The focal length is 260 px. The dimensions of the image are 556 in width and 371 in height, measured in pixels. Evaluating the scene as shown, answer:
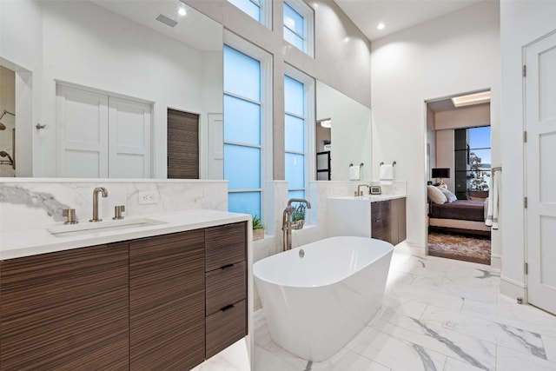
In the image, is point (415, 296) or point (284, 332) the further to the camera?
point (415, 296)

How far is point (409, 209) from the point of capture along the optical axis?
13.4 ft

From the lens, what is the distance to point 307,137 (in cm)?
319

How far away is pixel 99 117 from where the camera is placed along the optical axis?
1457 mm

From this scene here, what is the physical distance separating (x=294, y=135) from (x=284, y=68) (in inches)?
29.0

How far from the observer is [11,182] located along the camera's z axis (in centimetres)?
117

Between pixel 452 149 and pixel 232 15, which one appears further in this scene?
pixel 452 149

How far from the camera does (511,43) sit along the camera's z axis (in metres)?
2.47

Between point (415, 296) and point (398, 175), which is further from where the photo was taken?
point (398, 175)

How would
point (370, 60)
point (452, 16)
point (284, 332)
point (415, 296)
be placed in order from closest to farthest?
point (284, 332)
point (415, 296)
point (452, 16)
point (370, 60)

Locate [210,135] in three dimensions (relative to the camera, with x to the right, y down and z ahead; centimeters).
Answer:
(-52, -39, 204)

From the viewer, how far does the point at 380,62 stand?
14.4ft

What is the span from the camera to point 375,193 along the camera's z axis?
13.5 feet

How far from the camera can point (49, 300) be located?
86cm

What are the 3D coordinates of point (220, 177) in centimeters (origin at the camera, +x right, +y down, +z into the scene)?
(-46, -6, 206)

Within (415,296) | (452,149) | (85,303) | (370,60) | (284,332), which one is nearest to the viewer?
(85,303)

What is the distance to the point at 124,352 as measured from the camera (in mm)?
1023

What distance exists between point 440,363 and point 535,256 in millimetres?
1523

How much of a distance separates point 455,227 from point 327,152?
353cm

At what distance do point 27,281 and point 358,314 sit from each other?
184 centimetres

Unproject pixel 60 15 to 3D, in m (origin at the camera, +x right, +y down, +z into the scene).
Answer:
(-1.12, -0.87, 1.34)

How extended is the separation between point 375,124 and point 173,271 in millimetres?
4111

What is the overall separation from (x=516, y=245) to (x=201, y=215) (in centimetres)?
285
